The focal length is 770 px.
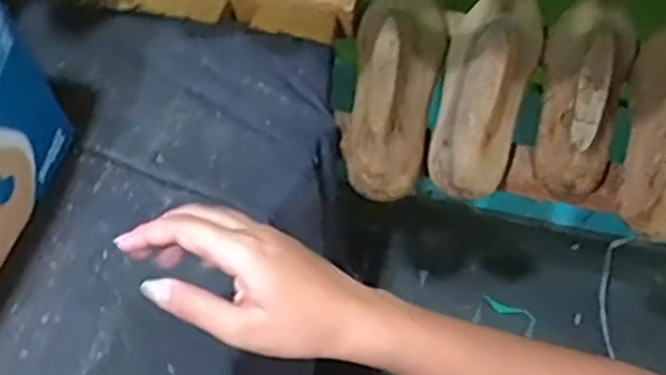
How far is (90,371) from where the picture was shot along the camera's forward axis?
521mm

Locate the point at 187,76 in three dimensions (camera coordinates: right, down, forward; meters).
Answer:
(-0.126, -0.096, 0.670)

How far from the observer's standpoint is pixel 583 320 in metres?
0.82

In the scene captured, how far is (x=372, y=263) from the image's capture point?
2.804ft

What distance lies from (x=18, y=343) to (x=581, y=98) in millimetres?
446

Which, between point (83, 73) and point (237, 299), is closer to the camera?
point (237, 299)

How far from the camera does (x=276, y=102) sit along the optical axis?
65.1 centimetres

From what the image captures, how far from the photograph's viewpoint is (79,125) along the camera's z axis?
0.64m

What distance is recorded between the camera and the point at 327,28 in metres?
0.72

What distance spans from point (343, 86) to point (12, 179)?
0.28 m

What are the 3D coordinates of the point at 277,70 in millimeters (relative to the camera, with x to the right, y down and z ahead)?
(-49, -101, 671)

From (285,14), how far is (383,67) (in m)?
0.16

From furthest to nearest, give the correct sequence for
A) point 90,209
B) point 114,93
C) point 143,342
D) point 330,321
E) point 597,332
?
point 597,332, point 114,93, point 90,209, point 143,342, point 330,321

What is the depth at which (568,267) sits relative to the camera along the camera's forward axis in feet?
2.79

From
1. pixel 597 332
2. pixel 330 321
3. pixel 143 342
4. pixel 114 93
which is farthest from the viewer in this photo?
pixel 597 332

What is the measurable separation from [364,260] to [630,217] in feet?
1.10

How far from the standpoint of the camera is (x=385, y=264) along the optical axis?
0.86m

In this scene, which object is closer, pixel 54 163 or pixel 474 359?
pixel 474 359

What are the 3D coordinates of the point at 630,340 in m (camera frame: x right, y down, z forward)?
(0.306, 0.158, 0.803)

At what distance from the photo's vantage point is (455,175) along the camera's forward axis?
1.958 ft

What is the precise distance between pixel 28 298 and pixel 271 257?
0.26 meters

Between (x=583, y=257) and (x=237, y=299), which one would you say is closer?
(x=237, y=299)
